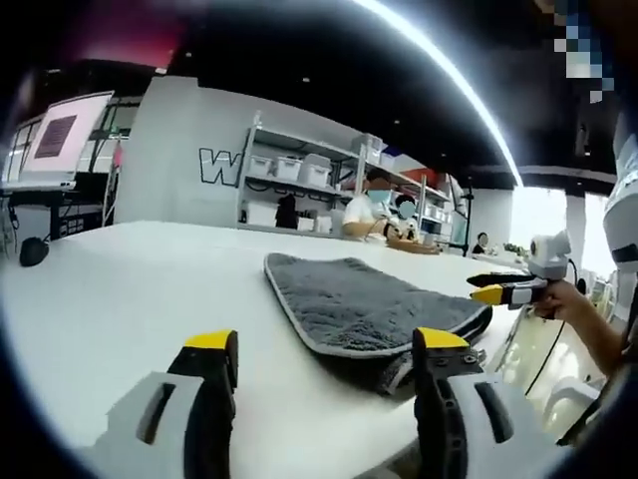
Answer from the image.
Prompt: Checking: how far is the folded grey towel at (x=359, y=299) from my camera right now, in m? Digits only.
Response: 0.25

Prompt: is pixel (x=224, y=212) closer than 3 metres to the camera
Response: yes

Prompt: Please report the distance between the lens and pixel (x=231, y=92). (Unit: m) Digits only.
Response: 2.31

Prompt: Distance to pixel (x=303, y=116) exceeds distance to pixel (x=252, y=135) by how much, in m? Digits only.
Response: 0.88

